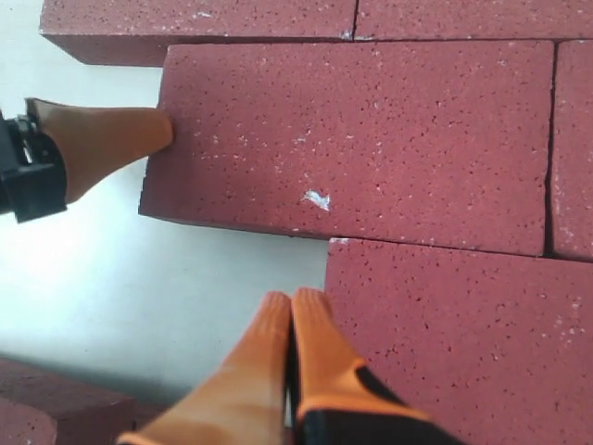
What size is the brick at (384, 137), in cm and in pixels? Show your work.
Physical size ≈ 22.0 cm
Edges: (175, 122), (546, 149)
Size in the image = √((546 - 175)² + (149 - 122)²) = 372 px
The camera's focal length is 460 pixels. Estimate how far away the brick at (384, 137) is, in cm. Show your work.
Depth = focal length × physical size / size in the image = 460 × 22.0 / 372 = 27.2 cm
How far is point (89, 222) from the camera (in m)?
0.356
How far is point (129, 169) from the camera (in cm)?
35.8
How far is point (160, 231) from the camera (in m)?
0.341
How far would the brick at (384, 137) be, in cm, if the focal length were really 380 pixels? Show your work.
Depth = focal length × physical size / size in the image = 380 × 22.0 / 372 = 22.5 cm
